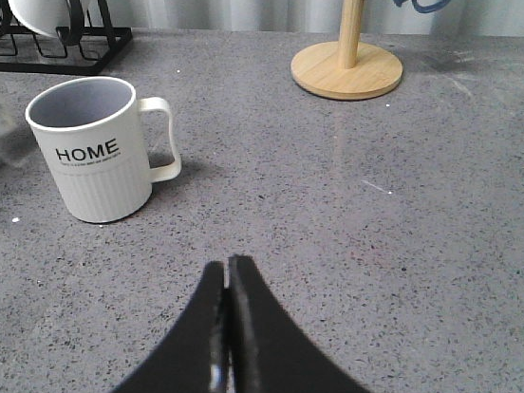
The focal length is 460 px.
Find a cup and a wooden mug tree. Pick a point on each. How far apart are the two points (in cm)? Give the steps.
Cup: at (94, 111), depth ~ 39.1 cm
Wooden mug tree: at (347, 68), depth ~ 53.8 cm
Gap across the image ~ 25.9 cm
Depth gap = 53.8 - 39.1 = 14.7 cm
Straight-line distance = sqrt(gap across the image**2 + depth gap**2) = sqrt(25.9**2 + 14.7**2) = 29.8 cm
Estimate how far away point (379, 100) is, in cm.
50.7
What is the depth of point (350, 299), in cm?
30.8
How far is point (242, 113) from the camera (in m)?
0.510
